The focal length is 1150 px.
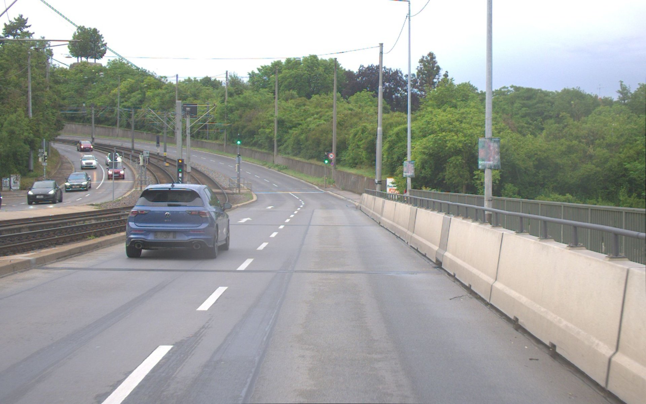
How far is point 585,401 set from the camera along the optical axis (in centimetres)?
823

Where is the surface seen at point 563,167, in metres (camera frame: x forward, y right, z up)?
(71.44, 15.01, 1.84)

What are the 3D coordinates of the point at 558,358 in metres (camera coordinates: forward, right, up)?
(10.21, 2.10, -1.41)

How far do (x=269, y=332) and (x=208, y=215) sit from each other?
9556 mm

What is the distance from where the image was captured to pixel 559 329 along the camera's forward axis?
1063cm

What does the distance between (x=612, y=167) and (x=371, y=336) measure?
201 feet

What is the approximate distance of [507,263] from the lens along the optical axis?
1438 cm

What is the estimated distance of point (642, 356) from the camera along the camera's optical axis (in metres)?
7.92

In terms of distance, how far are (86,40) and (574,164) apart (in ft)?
157

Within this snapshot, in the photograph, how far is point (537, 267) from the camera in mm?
12215

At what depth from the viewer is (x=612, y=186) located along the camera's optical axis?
71.5m

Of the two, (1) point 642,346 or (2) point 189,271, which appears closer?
(1) point 642,346

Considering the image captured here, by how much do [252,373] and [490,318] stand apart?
459cm

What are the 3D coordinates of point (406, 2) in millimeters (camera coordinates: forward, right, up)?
(58613, 4356, 9872)

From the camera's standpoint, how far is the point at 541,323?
11.5m

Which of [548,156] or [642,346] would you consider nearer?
[642,346]

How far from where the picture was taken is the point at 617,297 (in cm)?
877

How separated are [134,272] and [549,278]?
946 cm

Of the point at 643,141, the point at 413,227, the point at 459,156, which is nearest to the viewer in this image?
the point at 413,227

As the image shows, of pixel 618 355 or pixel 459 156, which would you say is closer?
pixel 618 355

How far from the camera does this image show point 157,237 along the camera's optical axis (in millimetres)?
20921

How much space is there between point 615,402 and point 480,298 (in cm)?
724

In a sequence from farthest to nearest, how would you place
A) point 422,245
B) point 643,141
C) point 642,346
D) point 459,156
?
point 643,141
point 459,156
point 422,245
point 642,346
